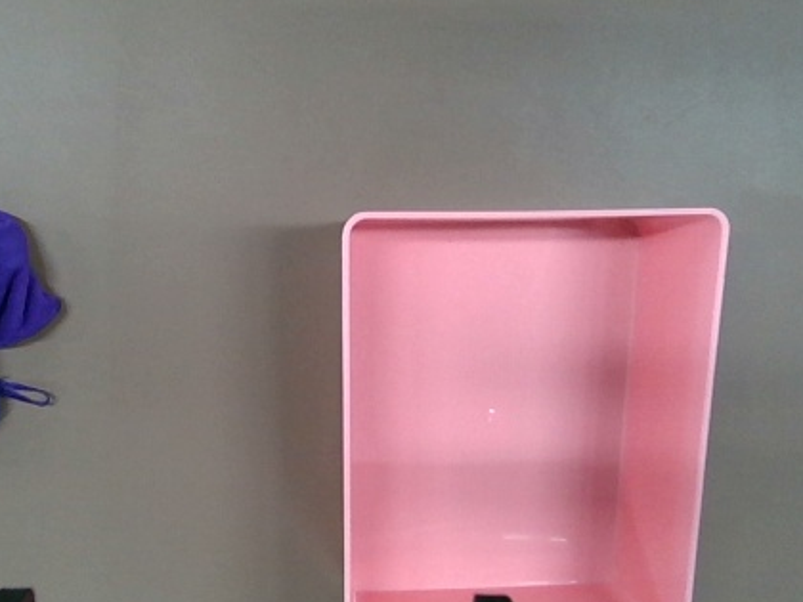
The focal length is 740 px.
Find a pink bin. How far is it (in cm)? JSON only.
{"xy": [528, 350], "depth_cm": 56.3}
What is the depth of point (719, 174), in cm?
54.4
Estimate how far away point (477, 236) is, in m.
0.546
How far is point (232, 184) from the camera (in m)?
0.538
